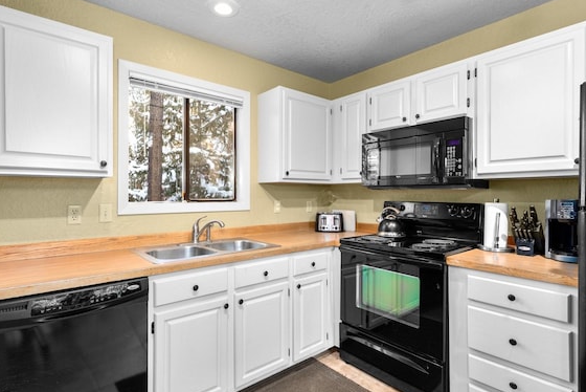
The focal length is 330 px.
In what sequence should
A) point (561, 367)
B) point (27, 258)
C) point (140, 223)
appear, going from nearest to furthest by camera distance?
point (561, 367)
point (27, 258)
point (140, 223)

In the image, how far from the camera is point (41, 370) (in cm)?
139

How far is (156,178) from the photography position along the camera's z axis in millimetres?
2446

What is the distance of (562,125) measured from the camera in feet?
5.93

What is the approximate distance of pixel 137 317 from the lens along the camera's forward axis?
1.63 m

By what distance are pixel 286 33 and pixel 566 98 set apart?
1.83m

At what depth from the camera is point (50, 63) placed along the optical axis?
66.4 inches

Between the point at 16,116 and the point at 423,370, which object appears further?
the point at 423,370

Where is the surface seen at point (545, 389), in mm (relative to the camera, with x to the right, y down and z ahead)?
(1207, 921, 1601)

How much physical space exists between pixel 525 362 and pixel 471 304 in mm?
336

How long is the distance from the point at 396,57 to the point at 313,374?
8.80 ft

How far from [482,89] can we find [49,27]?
2.51 m

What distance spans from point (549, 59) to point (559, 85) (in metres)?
0.16

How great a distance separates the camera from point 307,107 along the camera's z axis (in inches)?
116

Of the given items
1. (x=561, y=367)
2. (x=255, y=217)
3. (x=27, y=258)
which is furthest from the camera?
(x=255, y=217)

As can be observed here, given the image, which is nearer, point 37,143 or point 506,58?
point 37,143

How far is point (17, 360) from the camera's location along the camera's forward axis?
1332 millimetres

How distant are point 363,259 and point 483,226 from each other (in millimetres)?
840

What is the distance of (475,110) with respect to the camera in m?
2.16

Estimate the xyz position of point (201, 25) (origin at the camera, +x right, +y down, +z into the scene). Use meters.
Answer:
(-0.67, -1.24, 2.37)

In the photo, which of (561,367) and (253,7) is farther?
(253,7)

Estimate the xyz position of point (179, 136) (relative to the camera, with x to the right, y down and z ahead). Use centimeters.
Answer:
(-89, -47, 258)

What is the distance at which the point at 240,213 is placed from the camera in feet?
9.34
